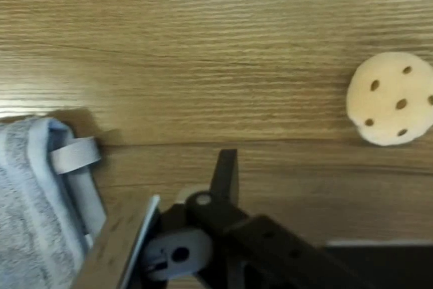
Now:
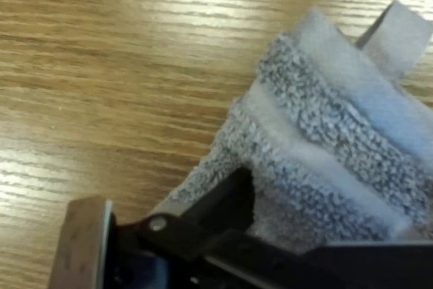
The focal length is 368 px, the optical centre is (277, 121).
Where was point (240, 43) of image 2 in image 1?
out of view
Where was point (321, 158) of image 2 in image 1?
out of view
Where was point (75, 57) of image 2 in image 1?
out of view
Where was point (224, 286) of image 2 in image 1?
on the gripper
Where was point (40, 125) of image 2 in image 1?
out of view
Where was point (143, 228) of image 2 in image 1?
on the gripper
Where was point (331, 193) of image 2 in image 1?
out of view
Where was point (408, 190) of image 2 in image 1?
moved
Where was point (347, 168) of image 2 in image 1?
out of view
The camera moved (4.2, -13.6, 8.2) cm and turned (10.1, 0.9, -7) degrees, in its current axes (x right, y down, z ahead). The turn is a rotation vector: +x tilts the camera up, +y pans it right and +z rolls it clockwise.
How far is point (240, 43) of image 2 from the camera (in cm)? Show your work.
Same point in image 1: out of view, so can't triangulate
Depth by eye ≈ 15.0 cm
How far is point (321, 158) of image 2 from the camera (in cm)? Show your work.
Same point in image 1: out of view, so can't triangulate
Depth by eye ≈ 13.3 cm
